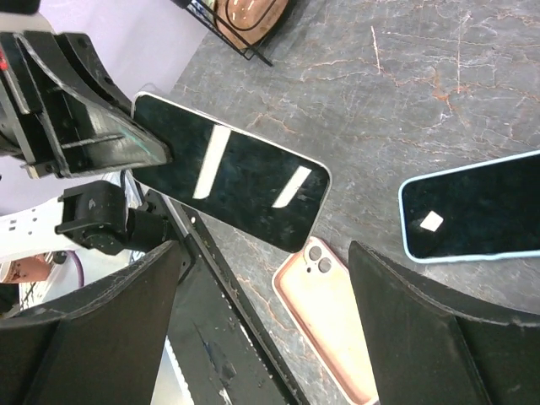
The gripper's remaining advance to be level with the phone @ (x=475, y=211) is 0.078 metres.
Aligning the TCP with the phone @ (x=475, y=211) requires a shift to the right.
